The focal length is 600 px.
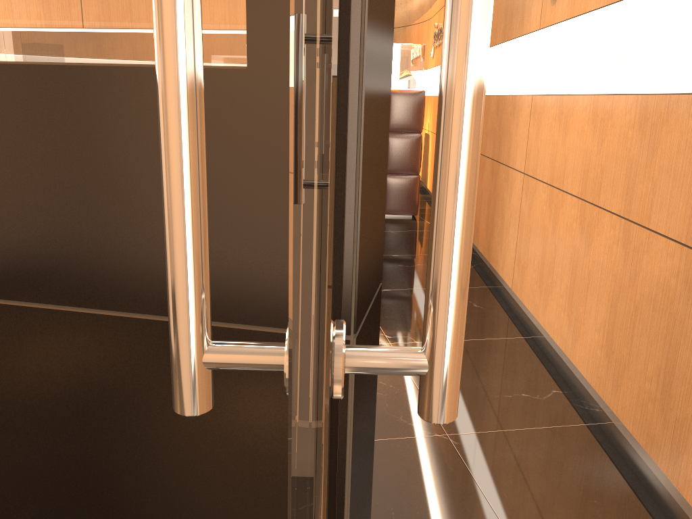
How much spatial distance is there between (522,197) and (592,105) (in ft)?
3.92

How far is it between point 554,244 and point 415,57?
4062 millimetres

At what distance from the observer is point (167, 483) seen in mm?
1396

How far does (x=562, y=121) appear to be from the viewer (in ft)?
11.0

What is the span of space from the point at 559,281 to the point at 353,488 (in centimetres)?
233

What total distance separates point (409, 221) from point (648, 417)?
4.86 meters

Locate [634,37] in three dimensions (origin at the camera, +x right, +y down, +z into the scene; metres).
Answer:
(1.22, -0.94, 2.55)

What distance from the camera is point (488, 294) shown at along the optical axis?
4504 millimetres

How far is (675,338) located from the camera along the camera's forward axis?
2.15 m

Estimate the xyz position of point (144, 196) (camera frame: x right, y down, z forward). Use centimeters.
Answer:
(-41, -13, 122)

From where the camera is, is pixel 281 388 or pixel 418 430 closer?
pixel 281 388

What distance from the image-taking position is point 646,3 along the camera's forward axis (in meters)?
2.45

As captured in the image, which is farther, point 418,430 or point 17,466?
point 418,430

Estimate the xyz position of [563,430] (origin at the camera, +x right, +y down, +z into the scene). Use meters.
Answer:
(0.97, 0.76, 2.67)

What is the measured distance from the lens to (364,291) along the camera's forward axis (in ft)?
4.23

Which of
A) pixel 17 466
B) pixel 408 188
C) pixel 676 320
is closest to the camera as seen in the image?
pixel 17 466

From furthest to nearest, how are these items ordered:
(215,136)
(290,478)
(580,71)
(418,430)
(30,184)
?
(580,71) > (418,430) > (30,184) > (215,136) > (290,478)

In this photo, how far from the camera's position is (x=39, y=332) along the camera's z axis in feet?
4.46

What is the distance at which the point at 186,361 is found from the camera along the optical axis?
1.14ft

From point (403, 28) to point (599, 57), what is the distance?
8.08 meters

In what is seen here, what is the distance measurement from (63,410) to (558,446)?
1.98m

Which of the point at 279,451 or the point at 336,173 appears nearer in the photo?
the point at 336,173

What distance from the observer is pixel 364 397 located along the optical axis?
4.68 feet
